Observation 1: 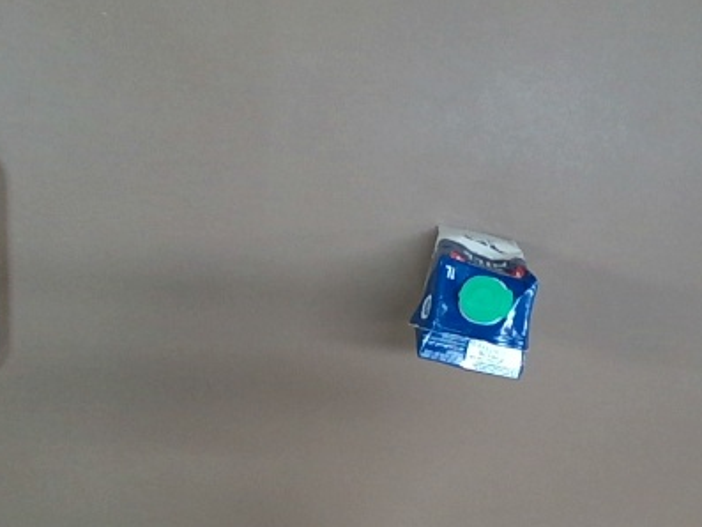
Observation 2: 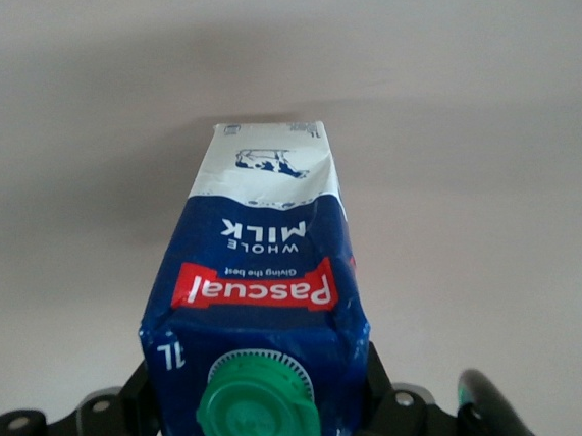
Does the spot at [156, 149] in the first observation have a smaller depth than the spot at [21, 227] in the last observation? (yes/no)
No.

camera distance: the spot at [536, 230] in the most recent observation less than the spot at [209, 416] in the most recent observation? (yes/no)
No.

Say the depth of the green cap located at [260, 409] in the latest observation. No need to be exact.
103 mm.

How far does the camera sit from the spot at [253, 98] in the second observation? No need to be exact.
319 mm.

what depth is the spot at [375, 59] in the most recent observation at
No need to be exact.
308 mm.

